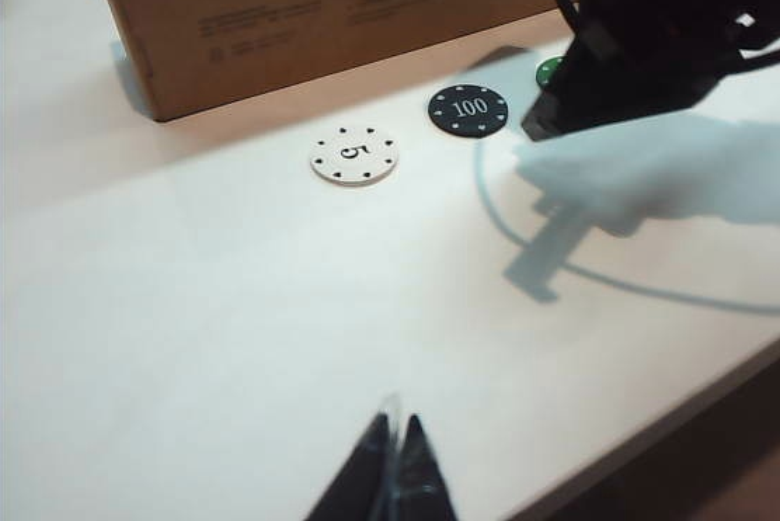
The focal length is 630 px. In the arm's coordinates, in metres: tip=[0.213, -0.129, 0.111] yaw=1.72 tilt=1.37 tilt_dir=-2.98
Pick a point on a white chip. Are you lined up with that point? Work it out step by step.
White chip: at (358, 155)
Spot straight below the gripper: below the image
Offset right in the image ≈ -0.038 m
Offset up in the image ≈ 0.172 m
Image right, in the arm's axes = (cos(yaw), sin(yaw)) = (cos(1.72), sin(1.72)) = (-0.149, 0.989)
Image up, in the arm's axes = (-sin(yaw), cos(yaw)) = (-0.989, -0.149)
Move = offset right * image right + offset up * image up = -0.038 * (-0.149, 0.989) + 0.172 * (-0.989, -0.149) = (-0.164, -0.063) m
Goal = tip + move = (0.213, -0.129) + (-0.164, -0.063) = (0.049, -0.192) m
Distance to move = sqrt((-0.164)^2 + (-0.063)^2) = 0.176 m
Lined up (within 0.02 m)? 0.176 >= 0.02, so no
